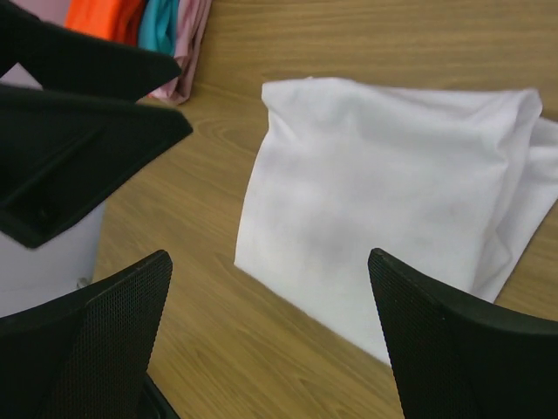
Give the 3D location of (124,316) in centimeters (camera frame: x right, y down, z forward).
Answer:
(-4.9, 3.2, 10.5)

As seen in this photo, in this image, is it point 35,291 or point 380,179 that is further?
point 35,291

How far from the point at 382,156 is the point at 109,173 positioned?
7.45 inches

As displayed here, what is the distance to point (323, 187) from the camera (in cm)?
29.5

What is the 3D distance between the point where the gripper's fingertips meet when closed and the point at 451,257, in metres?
0.134

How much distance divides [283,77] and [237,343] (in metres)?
0.304

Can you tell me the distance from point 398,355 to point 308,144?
0.231m

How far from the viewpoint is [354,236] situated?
27.2 cm

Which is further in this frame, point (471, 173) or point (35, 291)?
point (35, 291)

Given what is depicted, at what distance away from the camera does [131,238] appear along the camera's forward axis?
585mm

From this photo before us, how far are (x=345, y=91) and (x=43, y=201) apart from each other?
0.713 feet

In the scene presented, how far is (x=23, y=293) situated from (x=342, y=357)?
67.6 centimetres

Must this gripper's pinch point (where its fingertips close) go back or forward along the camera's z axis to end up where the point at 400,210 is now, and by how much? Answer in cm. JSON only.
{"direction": "forward", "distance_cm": 9.7}

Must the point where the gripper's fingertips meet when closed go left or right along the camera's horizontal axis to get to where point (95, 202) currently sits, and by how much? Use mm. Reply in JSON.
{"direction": "left", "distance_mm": 76}

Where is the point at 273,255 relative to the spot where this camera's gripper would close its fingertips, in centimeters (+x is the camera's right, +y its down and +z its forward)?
(-0.1, 2.1, 17.2)

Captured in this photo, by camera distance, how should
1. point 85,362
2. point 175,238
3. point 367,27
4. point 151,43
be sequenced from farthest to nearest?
1. point 175,238
2. point 151,43
3. point 367,27
4. point 85,362

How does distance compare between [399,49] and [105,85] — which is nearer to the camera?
[105,85]

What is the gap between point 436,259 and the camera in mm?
225

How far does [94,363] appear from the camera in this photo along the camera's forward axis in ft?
0.292

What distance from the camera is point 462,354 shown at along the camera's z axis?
0.234ft

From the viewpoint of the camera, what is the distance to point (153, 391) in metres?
0.508

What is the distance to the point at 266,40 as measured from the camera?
1.252 ft

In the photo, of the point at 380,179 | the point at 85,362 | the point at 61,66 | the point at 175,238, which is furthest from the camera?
the point at 175,238

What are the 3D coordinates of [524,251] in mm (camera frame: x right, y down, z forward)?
(158, 26, 221)

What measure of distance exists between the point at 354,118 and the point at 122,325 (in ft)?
0.742

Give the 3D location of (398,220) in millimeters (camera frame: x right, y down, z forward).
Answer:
(85, 7, 247)

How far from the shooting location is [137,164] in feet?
0.499
